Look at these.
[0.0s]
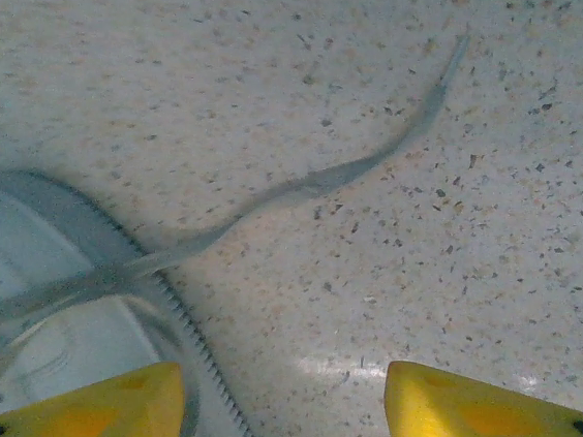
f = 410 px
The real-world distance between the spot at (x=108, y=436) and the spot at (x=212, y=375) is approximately 14.1 centimeters.
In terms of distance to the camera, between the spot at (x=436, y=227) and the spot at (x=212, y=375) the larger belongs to the spot at (x=212, y=375).
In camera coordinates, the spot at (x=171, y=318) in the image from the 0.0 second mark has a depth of 17.6 centimeters.
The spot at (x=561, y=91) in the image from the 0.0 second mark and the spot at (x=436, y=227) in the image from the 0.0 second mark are 6.0 centimeters apart.
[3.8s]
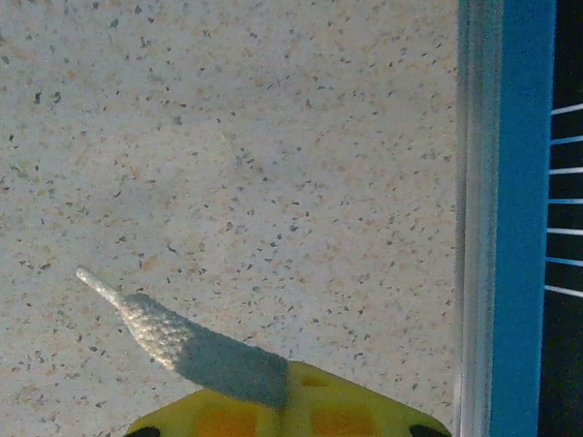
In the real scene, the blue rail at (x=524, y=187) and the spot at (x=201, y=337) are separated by 25.3 centimeters, point to point.
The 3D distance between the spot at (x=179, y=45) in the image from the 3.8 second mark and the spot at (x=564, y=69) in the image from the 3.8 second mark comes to 22.8 centimeters.
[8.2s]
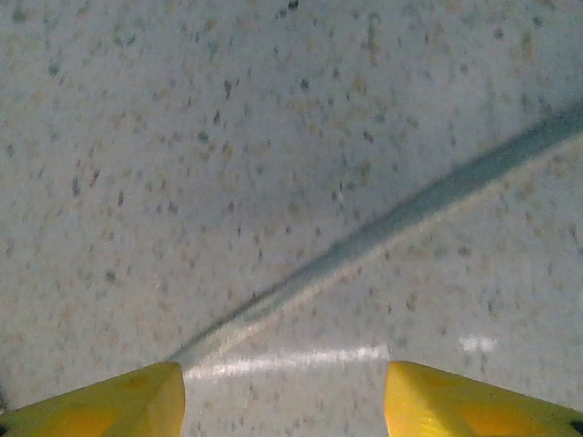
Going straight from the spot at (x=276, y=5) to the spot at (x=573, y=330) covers 12.4 centimeters.
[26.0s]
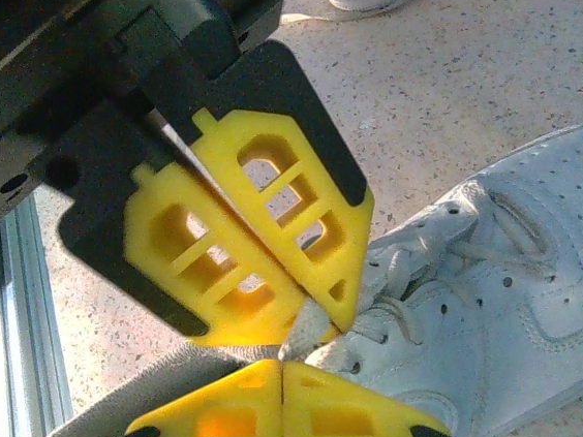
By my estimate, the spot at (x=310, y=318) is 9.8 centimeters from the camera.
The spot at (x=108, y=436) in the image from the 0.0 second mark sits 6.0 centimeters from the camera.
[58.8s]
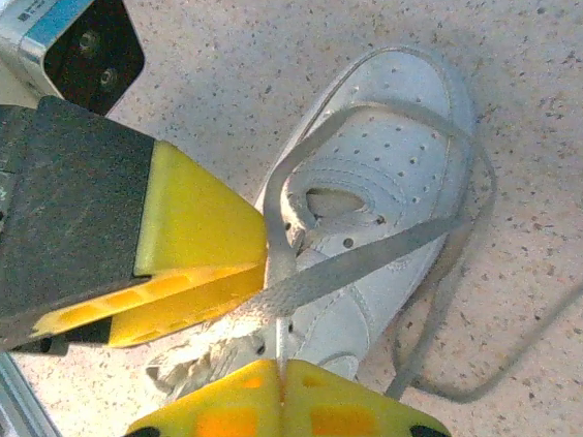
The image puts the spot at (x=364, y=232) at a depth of 15.3 centimeters.
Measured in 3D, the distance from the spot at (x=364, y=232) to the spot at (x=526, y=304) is 9.5 centimeters.
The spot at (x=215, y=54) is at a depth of 28.0 centimeters.
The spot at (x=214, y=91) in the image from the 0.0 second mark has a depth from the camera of 16.7 centimeters.
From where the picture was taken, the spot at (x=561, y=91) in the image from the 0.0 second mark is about 13.7 centimeters away.
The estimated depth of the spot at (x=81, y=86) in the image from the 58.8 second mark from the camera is 14.7 centimeters.
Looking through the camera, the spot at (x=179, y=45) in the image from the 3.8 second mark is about 16.8 centimeters away.
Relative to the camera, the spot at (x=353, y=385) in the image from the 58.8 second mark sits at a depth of 7.6 centimeters.
